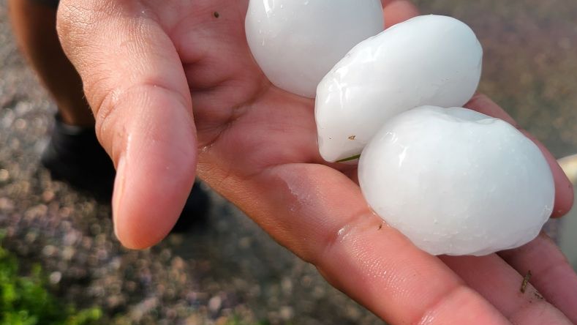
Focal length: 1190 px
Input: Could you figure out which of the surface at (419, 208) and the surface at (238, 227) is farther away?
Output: The surface at (238, 227).
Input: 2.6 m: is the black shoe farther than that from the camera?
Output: No.
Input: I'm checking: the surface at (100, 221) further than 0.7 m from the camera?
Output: Yes.
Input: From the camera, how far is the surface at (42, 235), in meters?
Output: About 1.72 m.
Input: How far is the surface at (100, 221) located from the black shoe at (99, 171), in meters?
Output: About 0.09 m.
